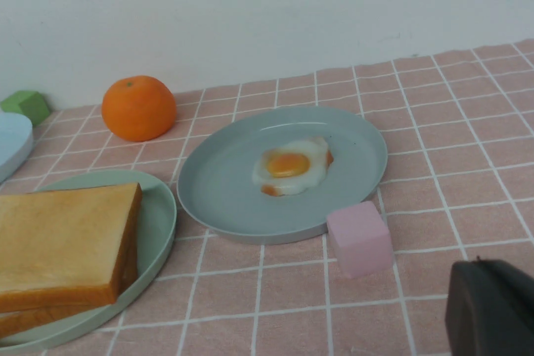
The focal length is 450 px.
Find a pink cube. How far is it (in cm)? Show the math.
Location: (359, 238)
Edges: (349, 206), (371, 273)
Apparent span = sqrt((371 - 349)**2 + (273 - 206)**2) = 71 px
Actual span ~ 4.7 cm
Depth = focal length * actual span / apparent span = 450 * 4.7 / 71 = 29.8 cm
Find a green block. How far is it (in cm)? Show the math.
Location: (25, 103)
Edges: (22, 114), (33, 91)
Apparent span = sqrt((33 - 22)**2 + (114 - 91)**2) = 25 px
Actual span ~ 3.3 cm
Depth = focal length * actual span / apparent span = 450 * 3.3 / 25 = 59.4 cm
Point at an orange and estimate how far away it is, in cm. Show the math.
Location: (137, 103)
Edges: (102, 116), (175, 101)
Apparent span = sqrt((175 - 102)**2 + (116 - 101)**2) = 75 px
Actual span ~ 7.6 cm
Depth = focal length * actual span / apparent span = 450 * 7.6 / 75 = 45.6 cm
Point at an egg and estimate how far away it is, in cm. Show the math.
Location: (291, 166)
Edges: (254, 183), (331, 153)
Apparent span = sqrt((331 - 254)**2 + (183 - 153)**2) = 83 px
Actual span ~ 7.5 cm
Depth = focal length * actual span / apparent span = 450 * 7.5 / 83 = 40.7 cm
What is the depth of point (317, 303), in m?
0.295
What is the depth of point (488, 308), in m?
0.090
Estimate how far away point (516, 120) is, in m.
0.417
